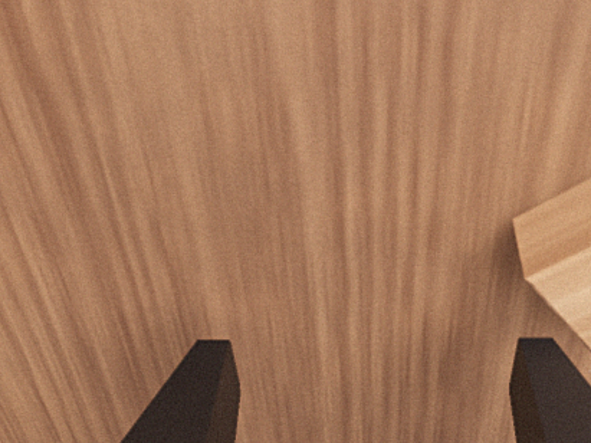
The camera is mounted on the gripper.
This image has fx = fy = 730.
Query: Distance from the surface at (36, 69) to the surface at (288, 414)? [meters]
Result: 0.089
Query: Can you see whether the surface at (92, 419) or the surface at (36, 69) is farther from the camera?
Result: surface at (92, 419)
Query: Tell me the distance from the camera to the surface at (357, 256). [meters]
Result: 0.127
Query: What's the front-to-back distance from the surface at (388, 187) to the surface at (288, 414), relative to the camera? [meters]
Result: 0.042
